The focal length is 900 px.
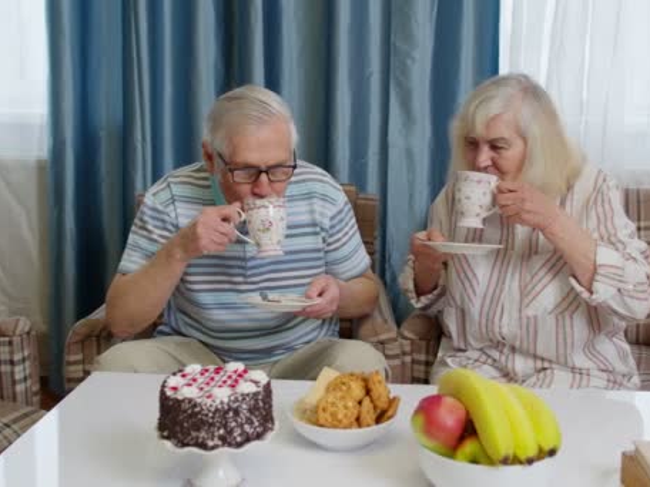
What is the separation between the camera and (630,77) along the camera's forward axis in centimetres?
263

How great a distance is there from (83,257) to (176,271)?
120cm

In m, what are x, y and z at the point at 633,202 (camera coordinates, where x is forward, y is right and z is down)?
(2.40, 0.83, -0.11)

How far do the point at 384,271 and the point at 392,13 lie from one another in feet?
2.52

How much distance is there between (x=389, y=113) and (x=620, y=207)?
92 cm

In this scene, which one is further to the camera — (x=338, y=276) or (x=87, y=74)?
(x=87, y=74)

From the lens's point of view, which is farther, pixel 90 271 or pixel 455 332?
pixel 90 271

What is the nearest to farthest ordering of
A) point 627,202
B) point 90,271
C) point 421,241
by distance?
1. point 421,241
2. point 627,202
3. point 90,271

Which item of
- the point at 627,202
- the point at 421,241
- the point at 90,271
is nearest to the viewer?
the point at 421,241

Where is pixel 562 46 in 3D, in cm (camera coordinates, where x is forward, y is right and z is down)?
(260, 69, -58)

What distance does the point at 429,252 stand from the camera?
194cm

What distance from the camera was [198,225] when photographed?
5.65 ft

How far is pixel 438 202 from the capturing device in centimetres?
208

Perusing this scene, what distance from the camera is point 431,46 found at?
261 centimetres

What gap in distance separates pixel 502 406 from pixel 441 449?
0.34ft

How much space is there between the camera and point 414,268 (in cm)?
203

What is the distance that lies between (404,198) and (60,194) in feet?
3.52

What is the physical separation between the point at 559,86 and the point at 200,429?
1843mm

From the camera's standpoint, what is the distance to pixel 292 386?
62.4 inches

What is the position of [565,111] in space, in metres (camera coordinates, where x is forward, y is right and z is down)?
(2.65, 0.72, -0.39)

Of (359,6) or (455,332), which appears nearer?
(455,332)

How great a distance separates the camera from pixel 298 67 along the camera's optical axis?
269 centimetres

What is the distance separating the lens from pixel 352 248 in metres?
2.09
